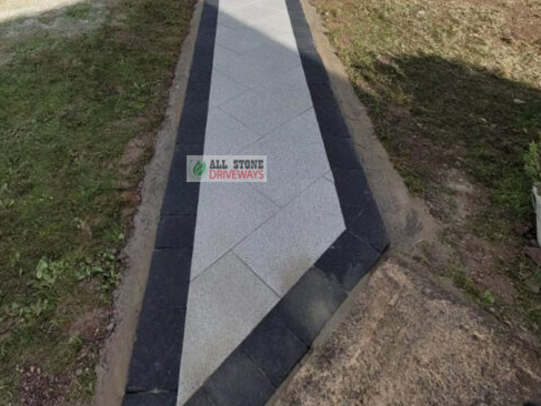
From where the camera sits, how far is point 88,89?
393 centimetres

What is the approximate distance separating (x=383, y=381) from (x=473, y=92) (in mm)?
3151

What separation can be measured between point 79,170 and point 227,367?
1.92m

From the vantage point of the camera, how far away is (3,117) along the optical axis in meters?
3.50

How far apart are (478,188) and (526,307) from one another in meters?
0.97

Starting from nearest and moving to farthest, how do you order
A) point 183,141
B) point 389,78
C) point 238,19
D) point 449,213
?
1. point 449,213
2. point 183,141
3. point 389,78
4. point 238,19

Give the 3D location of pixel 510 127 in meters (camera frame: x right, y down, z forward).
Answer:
(2.00, -0.66, 3.66)

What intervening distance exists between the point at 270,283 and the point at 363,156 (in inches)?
56.6

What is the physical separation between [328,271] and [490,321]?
821 millimetres

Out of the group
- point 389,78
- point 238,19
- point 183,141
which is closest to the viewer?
point 183,141

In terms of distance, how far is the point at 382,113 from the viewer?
380 centimetres

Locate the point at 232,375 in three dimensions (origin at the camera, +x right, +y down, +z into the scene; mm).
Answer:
(-188, 801, 1990)

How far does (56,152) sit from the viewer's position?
3165 millimetres

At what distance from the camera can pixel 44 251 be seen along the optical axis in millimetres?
2449

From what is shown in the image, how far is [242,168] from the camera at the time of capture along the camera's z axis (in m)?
3.19

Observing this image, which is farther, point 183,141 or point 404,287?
point 183,141

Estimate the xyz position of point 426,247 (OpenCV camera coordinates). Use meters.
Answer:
(0.92, 0.26, 2.64)

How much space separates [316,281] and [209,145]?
151 cm

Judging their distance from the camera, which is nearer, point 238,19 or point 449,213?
point 449,213

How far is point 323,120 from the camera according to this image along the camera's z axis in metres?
3.67

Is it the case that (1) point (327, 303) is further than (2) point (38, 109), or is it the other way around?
(2) point (38, 109)

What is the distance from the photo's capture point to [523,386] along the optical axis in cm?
203

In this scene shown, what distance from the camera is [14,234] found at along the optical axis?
2525 millimetres
